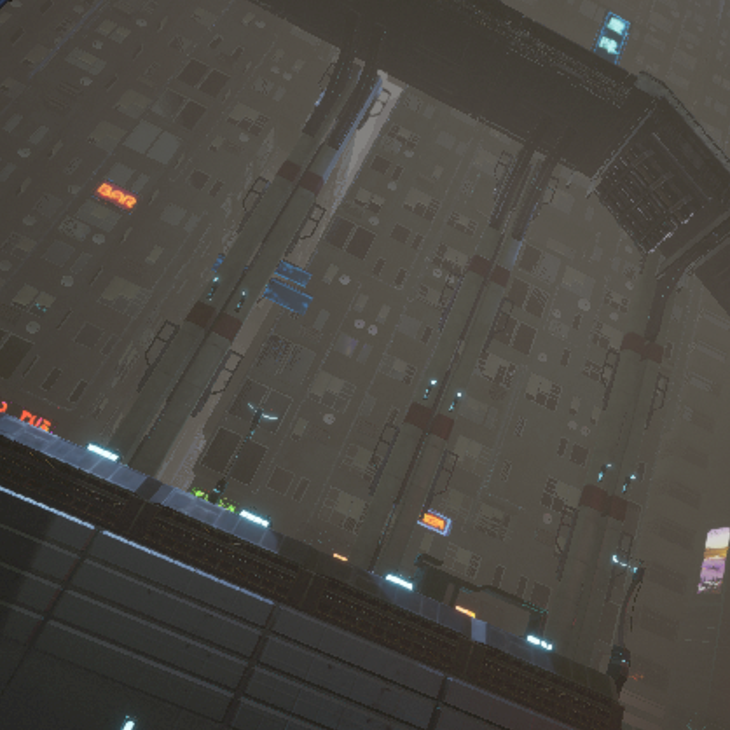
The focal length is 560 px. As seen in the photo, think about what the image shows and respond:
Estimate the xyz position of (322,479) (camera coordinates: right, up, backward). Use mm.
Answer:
(-2275, -6405, -30262)

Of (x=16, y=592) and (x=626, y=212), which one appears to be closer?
(x=16, y=592)

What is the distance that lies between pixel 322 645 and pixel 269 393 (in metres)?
15.5

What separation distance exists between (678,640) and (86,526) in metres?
34.2

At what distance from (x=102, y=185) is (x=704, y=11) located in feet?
180

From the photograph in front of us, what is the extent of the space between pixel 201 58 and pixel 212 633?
35208 mm

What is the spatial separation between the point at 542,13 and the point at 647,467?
125 feet

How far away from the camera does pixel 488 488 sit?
31.3 meters

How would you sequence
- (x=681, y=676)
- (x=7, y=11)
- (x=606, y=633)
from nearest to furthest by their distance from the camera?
(x=606, y=633) → (x=681, y=676) → (x=7, y=11)

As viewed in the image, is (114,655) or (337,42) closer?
(114,655)

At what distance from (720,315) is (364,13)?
34.0 metres

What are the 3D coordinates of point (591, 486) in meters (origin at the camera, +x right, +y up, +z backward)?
(10.75, -5.83, -25.44)

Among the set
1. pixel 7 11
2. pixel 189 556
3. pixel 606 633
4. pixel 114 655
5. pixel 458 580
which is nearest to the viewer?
pixel 114 655

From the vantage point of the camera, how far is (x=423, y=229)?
3799cm

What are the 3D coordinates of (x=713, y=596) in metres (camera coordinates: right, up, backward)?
(21.23, -14.14, -31.59)

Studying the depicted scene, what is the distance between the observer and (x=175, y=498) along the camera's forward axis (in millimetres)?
18830

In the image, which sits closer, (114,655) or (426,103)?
(114,655)

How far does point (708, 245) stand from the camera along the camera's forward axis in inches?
1105

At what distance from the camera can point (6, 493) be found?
1724cm

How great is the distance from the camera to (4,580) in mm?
16277

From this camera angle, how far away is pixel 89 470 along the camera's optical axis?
60.8 ft

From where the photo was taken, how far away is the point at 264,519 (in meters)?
20.3

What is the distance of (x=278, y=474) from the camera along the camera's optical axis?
3011 centimetres
